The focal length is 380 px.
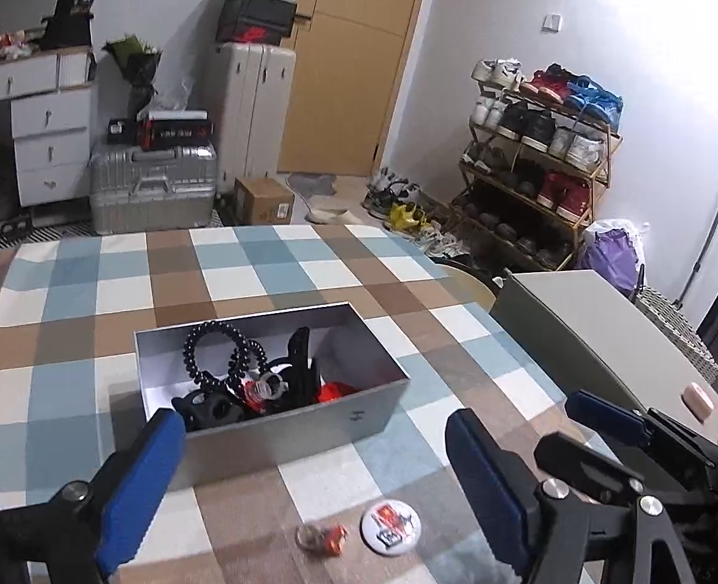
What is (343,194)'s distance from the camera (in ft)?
6.806

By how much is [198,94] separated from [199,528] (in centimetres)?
194.4

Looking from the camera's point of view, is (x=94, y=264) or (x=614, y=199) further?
(x=614, y=199)

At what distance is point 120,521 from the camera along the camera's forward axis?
0.057 metres

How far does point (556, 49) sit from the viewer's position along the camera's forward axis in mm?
1324

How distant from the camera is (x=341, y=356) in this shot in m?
0.334

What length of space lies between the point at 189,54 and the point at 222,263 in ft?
5.470

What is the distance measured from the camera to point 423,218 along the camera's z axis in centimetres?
168.8

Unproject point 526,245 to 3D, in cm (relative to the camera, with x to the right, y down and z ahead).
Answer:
(69.4, -20.0, 144.2)

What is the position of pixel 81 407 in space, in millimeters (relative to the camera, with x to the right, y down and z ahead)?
(-215, 88, 224)

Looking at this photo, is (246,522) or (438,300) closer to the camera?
(246,522)

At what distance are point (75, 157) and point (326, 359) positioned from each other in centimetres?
143.4

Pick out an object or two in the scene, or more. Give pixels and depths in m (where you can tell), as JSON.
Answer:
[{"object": "grey box", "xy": [272, 388], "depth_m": 0.263}, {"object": "checked cloth", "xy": [71, 327], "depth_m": 0.285}, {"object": "black coiled hair tie", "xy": [223, 351]}]

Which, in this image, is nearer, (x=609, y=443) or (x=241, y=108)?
(x=609, y=443)

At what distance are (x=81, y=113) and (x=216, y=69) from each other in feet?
2.011

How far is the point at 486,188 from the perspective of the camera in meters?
1.703

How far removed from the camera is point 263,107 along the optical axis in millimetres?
1380

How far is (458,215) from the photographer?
172.5cm
